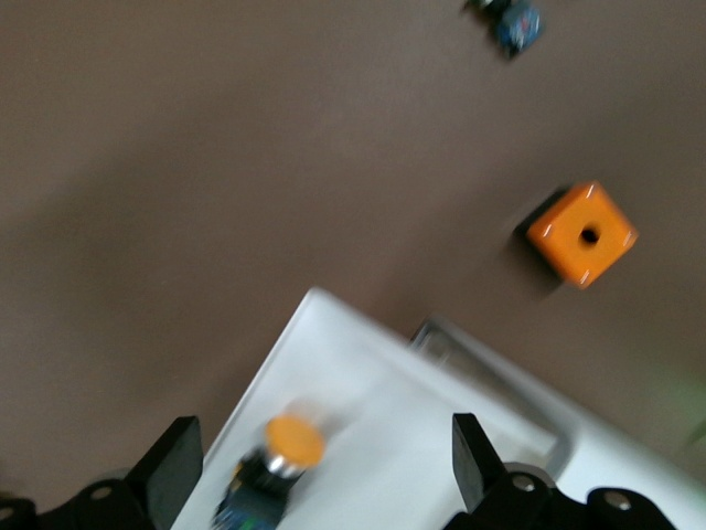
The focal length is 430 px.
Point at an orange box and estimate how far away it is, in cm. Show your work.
Location: (581, 234)
Opposite edges: (550, 263), (615, 205)
Size in pixels = sqrt((615 - 550)^2 + (263 - 205)^2) = 87 px
Real size ≈ 8.4 cm
Distance from the camera = focal length * real size / size in pixels = 430 * 8.4 / 87 = 41.5 cm
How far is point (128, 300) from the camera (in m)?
0.471
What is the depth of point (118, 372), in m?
0.483
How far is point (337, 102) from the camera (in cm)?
45.6
